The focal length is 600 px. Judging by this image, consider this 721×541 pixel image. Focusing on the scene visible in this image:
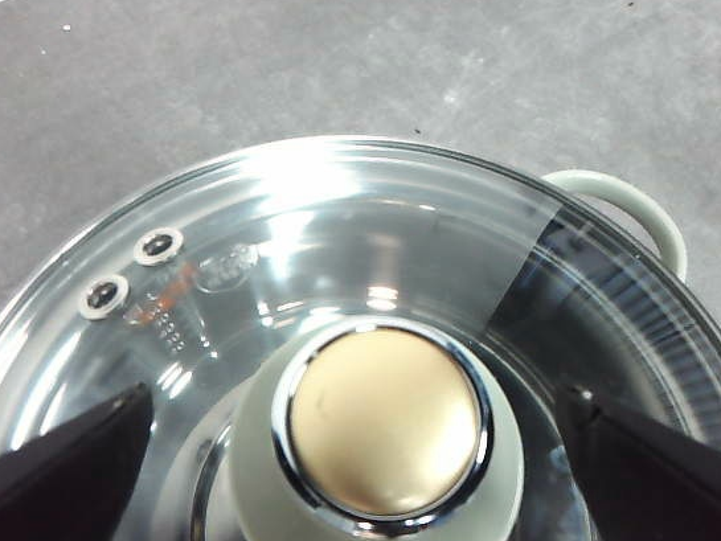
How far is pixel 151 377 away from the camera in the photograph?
222 millimetres

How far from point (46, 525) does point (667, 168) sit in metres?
0.412

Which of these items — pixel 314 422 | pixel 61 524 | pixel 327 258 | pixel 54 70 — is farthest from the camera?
pixel 54 70

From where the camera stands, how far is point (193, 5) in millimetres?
464

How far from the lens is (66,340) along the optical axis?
0.631 ft

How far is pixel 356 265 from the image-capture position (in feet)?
0.801

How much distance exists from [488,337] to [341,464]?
14.8 centimetres

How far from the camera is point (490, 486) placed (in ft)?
0.442

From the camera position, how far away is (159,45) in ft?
1.447

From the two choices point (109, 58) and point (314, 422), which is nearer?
point (314, 422)

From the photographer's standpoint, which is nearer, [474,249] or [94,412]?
[94,412]

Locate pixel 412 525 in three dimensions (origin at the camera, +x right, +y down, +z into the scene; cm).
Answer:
(1.0, 4.7, 11.1)

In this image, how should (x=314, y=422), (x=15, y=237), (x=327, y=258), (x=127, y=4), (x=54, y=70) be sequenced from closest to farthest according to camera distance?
(x=314, y=422) → (x=327, y=258) → (x=15, y=237) → (x=54, y=70) → (x=127, y=4)

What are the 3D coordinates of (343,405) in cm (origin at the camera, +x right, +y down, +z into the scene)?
(-0.3, 2.7, 12.1)

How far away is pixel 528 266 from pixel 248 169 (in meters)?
0.111

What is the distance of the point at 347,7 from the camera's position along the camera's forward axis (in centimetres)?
47.1

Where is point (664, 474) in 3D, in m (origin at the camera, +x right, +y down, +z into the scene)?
(0.048, 0.032, 0.094)

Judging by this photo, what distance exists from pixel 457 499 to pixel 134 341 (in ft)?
0.459

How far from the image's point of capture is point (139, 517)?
0.227m

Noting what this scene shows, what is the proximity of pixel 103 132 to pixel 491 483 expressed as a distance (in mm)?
358

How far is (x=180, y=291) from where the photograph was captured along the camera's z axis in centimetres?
21.7

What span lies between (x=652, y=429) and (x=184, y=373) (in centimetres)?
17.5

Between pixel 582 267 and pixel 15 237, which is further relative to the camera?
pixel 15 237
